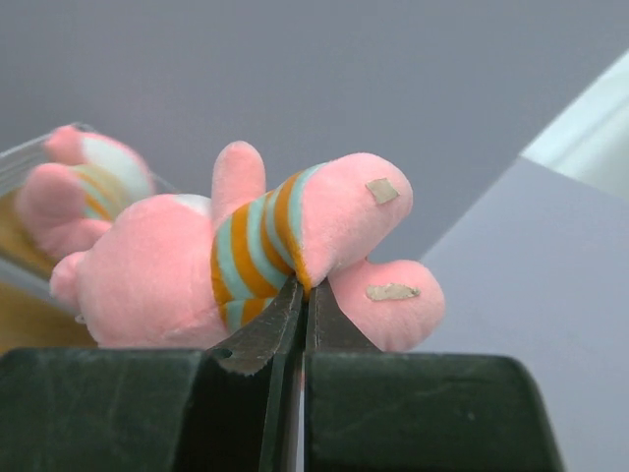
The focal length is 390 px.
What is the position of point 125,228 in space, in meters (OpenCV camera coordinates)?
(-0.096, -0.003, 0.188)

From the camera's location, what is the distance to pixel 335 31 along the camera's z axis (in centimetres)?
50.2

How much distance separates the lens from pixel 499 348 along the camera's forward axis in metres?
0.520

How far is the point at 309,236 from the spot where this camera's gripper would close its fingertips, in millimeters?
24

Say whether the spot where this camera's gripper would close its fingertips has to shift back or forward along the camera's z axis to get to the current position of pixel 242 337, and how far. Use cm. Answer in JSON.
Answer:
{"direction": "back", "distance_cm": 6.5}

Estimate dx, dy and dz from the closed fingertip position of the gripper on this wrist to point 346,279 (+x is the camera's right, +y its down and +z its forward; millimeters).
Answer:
(15, 0, 4)

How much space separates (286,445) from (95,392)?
5.1cm

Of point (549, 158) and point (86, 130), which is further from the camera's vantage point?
point (549, 158)

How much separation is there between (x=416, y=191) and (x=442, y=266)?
14.0 centimetres

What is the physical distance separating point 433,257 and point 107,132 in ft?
1.776

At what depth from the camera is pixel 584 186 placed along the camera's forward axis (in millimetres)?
563

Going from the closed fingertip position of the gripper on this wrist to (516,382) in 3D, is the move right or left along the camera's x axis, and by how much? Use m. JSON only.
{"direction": "right", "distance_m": 0.022}

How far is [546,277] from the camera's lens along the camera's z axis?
531mm

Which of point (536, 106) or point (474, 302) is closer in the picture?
point (474, 302)

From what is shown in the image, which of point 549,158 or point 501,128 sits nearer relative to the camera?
point 501,128

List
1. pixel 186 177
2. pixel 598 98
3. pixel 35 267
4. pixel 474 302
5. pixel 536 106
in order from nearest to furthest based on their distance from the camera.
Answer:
1. pixel 35 267
2. pixel 186 177
3. pixel 474 302
4. pixel 536 106
5. pixel 598 98

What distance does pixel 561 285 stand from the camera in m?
0.514

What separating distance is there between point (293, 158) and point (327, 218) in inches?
17.32

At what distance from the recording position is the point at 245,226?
160 millimetres

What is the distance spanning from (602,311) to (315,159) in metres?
0.422

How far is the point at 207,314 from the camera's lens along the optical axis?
162 millimetres

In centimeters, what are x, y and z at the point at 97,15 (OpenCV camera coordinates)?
(-25.7, -25.1, 43.8)

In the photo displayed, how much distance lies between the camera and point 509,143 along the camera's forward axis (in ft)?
2.121

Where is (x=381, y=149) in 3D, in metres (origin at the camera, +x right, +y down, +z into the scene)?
(0.091, -0.129, 0.592)

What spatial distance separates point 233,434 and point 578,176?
2.590ft

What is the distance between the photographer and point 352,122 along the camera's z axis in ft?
1.843

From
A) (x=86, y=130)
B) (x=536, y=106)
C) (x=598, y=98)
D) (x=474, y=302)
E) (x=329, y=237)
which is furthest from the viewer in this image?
(x=598, y=98)
